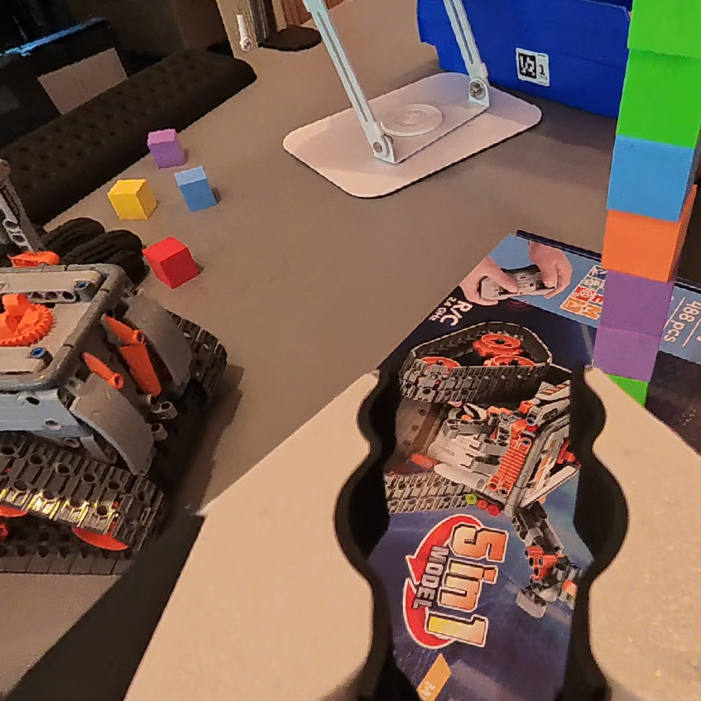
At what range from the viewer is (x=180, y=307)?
55.5 cm

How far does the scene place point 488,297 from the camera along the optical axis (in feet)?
1.30

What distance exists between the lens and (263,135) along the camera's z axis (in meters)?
0.75

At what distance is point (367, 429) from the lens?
0.371ft

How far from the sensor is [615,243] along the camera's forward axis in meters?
0.23

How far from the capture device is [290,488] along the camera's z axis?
10.0cm

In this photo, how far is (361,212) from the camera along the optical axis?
0.61 metres

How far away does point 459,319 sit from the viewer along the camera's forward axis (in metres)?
0.39

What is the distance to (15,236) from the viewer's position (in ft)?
1.30
